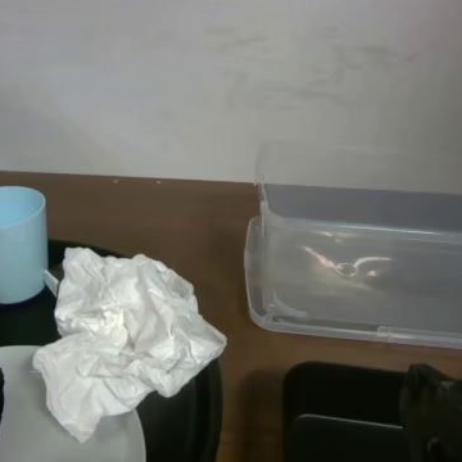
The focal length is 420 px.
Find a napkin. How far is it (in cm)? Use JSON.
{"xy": [139, 344], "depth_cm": 27.0}
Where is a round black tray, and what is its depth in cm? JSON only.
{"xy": [181, 419], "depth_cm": 26.5}
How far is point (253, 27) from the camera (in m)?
0.522
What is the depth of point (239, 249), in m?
0.464
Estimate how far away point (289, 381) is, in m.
0.262
